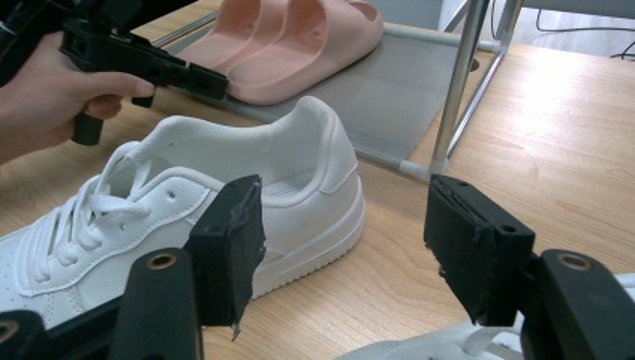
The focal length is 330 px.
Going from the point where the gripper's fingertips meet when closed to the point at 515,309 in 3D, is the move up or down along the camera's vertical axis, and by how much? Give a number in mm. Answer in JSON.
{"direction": "down", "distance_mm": 23}

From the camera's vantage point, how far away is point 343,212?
20.9cm

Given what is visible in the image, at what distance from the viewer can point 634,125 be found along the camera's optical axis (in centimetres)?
30.6

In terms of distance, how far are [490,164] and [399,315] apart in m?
0.164

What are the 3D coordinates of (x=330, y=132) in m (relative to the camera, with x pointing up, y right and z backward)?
(0.027, 0.008, -0.187)

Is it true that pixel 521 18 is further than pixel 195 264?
Yes

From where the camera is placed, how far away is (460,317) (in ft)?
0.659

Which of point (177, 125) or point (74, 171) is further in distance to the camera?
point (74, 171)

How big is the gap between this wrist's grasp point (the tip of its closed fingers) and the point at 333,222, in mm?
96

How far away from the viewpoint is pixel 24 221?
28.7 cm

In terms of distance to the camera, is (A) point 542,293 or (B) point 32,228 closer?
(A) point 542,293

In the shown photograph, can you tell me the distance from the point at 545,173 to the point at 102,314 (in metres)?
0.319

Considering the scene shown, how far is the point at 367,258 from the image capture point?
0.768ft

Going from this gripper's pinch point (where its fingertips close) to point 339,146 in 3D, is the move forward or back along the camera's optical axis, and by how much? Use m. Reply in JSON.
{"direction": "forward", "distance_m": 0.078}

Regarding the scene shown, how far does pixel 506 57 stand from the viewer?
406 millimetres

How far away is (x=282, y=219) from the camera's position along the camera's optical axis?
18.2 centimetres

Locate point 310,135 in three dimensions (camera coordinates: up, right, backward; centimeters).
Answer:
(2.9, -0.4, -21.6)

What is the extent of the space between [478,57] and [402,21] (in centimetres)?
146.7

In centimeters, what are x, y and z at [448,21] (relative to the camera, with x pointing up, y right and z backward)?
(84.5, 70.7, -173.8)

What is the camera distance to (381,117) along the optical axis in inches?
13.39

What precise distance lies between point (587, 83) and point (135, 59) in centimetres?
46.2

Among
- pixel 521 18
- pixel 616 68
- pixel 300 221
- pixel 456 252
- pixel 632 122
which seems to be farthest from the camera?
pixel 521 18

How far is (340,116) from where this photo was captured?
1.146 ft

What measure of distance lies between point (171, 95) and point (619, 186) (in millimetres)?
470

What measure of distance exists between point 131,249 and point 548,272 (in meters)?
0.174

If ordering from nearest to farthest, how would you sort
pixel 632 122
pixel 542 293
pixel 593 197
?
1. pixel 542 293
2. pixel 593 197
3. pixel 632 122

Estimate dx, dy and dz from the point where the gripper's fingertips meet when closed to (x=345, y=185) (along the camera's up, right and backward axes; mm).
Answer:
(3, 8, -86)
